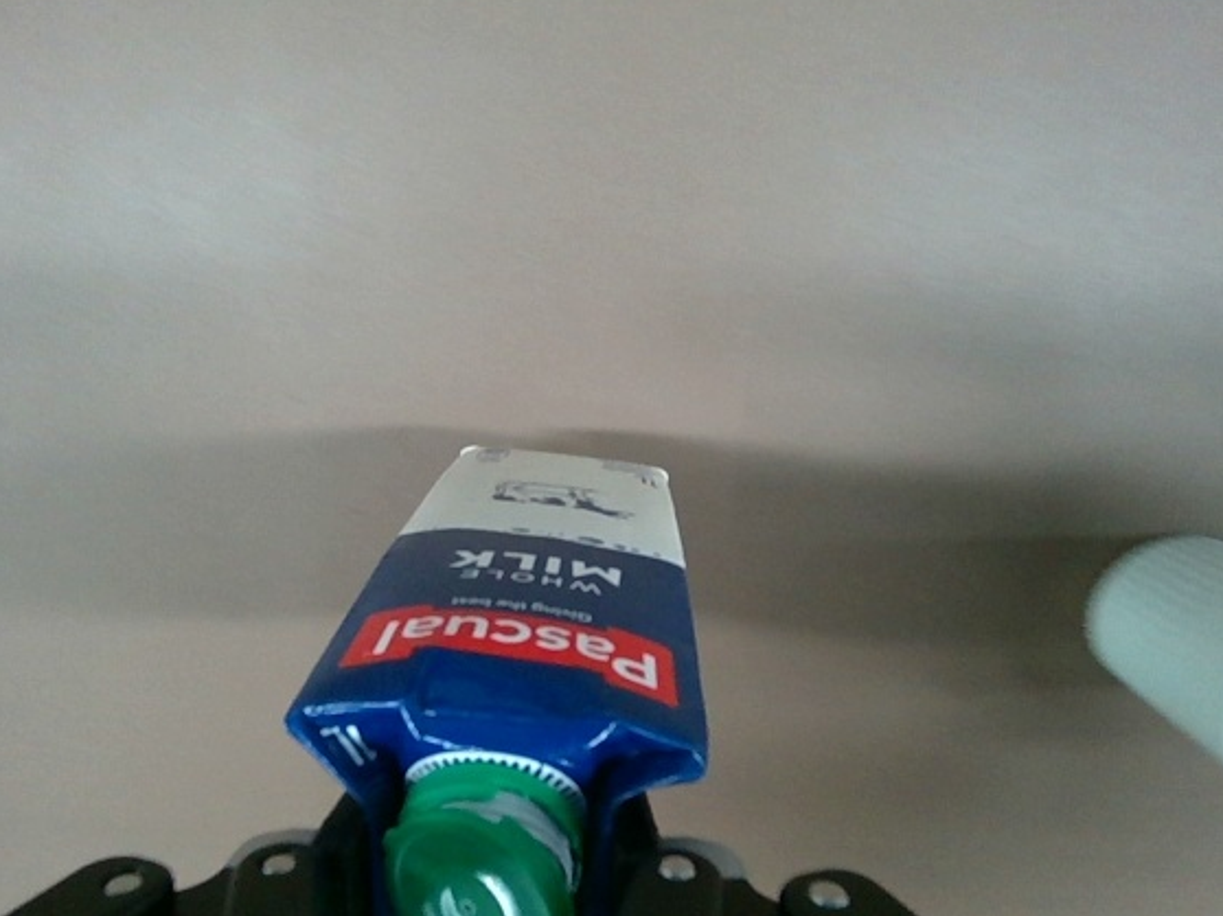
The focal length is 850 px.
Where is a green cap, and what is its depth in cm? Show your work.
Location: (483, 842)
Edge pixels: (392, 899), (574, 888)
Apparent size = sqrt((574 - 392)^2 + (899 - 888)^2) = 182 px
Actual size ≈ 2.8 cm
Depth = focal length * actual size / apparent size = 850 * 2.8 / 182 = 13.1 cm
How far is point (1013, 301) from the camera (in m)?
0.35
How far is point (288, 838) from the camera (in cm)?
12.6
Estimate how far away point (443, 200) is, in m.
0.35
